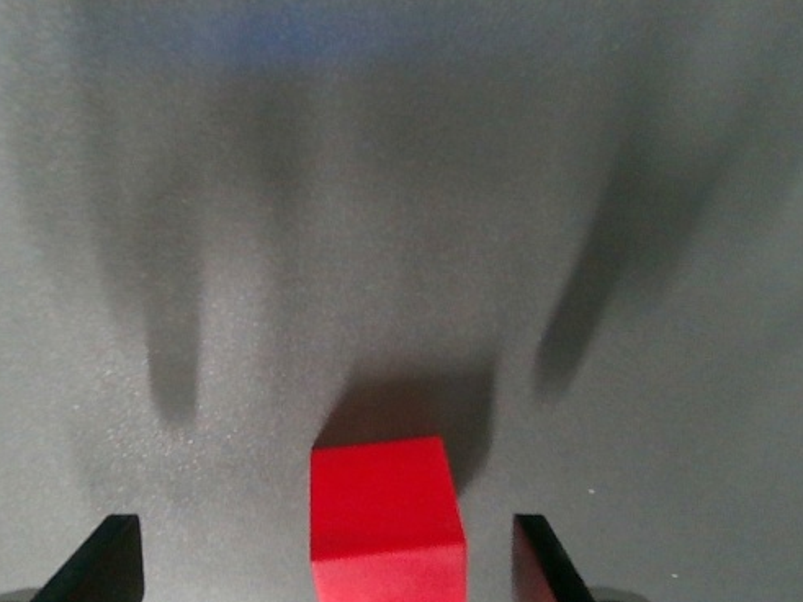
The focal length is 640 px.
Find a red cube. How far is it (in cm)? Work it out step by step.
Location: (390, 548)
Edges: (311, 549), (462, 533)
Apparent size = sqrt((462 - 311)^2 + (549 - 533)^2) = 152 px
Actual size: about 3.3 cm
Distance from the camera = focal length * actual size / apparent size = 640 * 3.3 / 152 = 13.9 cm
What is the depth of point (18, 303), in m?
0.140
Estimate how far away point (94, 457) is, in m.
0.164
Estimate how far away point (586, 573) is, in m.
0.200
